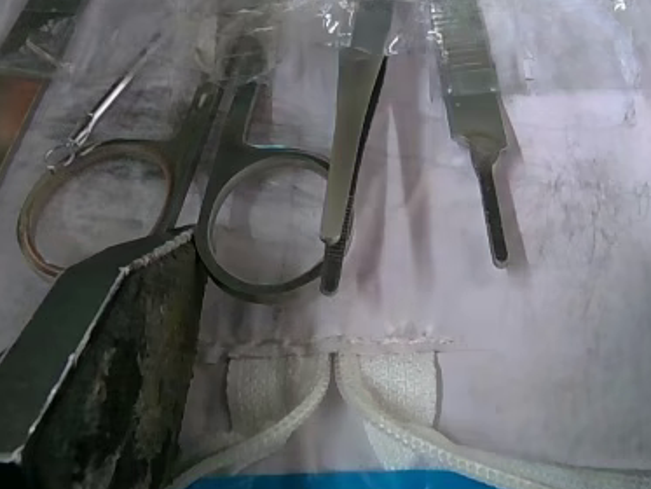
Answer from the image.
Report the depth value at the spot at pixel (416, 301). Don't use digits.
nine centimetres

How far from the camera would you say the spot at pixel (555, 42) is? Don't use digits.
eleven centimetres

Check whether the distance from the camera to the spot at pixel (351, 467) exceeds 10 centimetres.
no

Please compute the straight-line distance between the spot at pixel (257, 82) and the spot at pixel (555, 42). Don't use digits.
five centimetres

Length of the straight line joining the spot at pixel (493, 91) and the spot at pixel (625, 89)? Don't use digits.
two centimetres

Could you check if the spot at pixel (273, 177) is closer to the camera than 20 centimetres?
yes

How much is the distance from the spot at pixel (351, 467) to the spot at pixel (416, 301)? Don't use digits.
two centimetres

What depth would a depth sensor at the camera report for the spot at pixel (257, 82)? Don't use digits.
eleven centimetres

